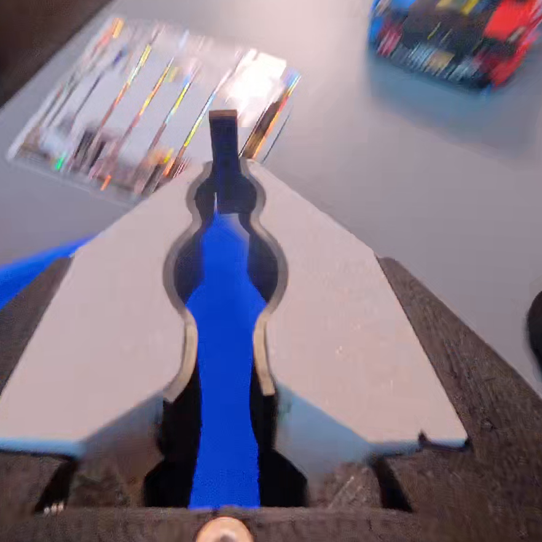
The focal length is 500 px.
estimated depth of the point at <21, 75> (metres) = 0.407
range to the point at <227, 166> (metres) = 0.131
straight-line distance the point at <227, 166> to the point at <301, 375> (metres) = 0.072
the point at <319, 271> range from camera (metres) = 0.094
